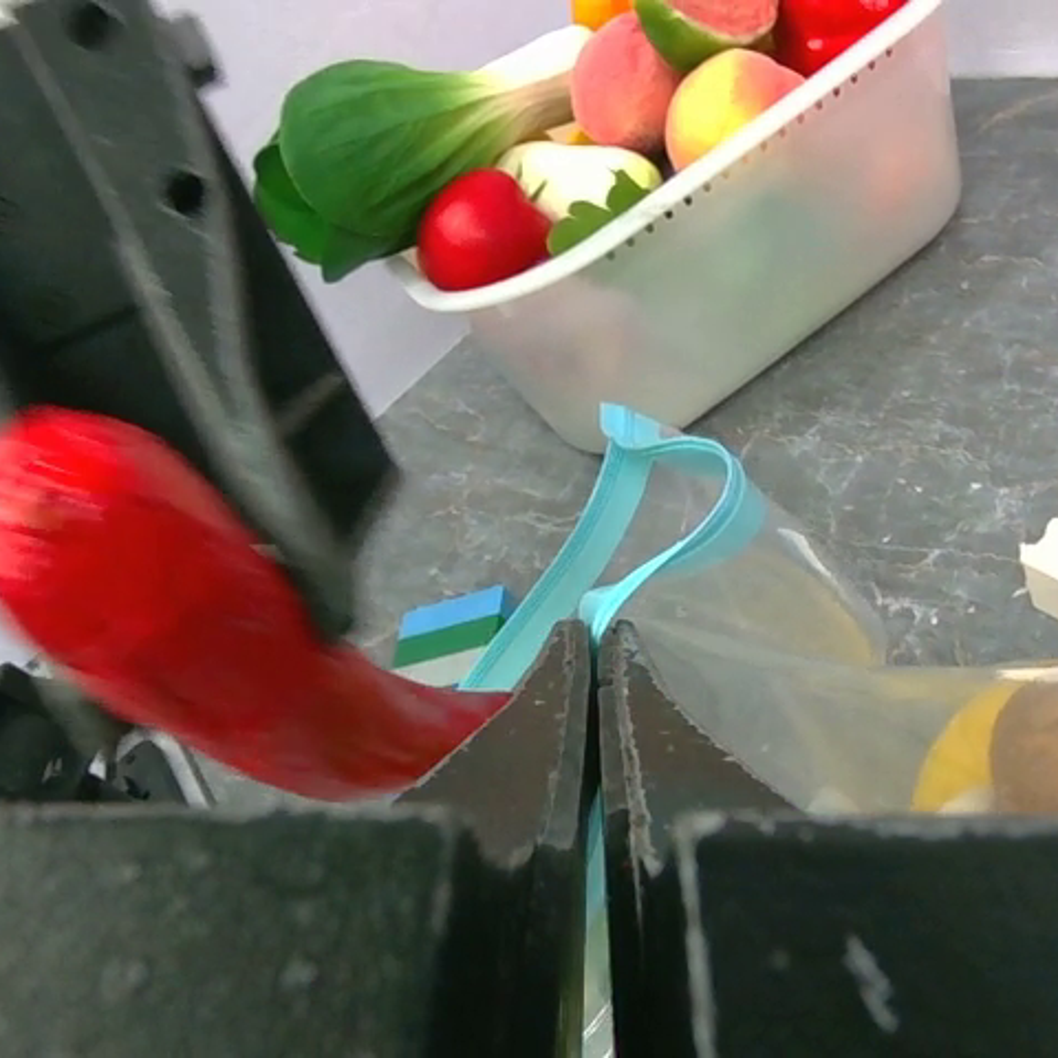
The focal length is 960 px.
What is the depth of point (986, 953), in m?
0.031
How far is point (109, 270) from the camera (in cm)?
17.3
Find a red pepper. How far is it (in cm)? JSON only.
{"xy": [100, 541], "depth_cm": 9.6}
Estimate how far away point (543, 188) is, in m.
0.534
